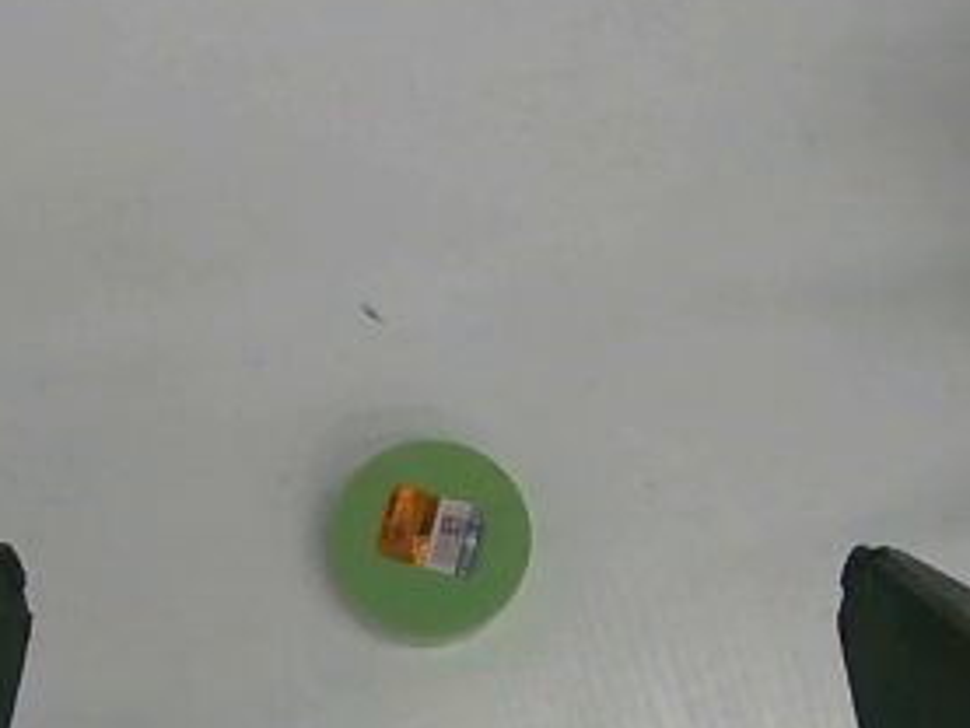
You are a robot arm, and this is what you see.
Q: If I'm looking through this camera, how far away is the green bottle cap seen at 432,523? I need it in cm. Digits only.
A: 33.1
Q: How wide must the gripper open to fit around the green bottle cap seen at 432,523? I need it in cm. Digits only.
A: 4.9
